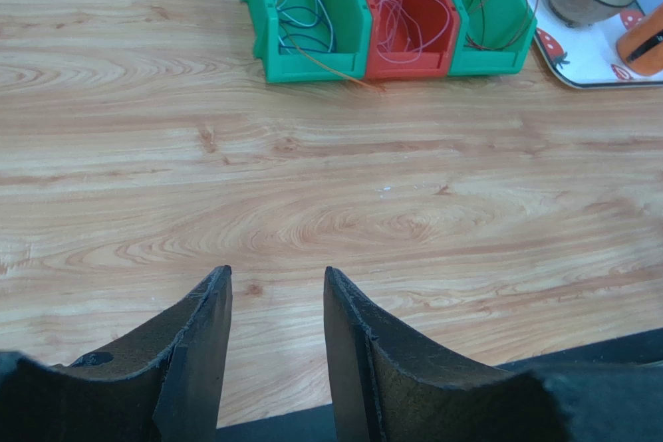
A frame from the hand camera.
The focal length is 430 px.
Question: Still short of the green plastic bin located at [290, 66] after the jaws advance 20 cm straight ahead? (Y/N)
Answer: Y

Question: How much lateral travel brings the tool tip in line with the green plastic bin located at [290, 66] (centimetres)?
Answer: 0.9 cm to the right

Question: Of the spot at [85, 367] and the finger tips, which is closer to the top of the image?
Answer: the finger tips

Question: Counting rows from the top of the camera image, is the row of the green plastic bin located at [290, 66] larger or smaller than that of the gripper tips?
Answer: smaller

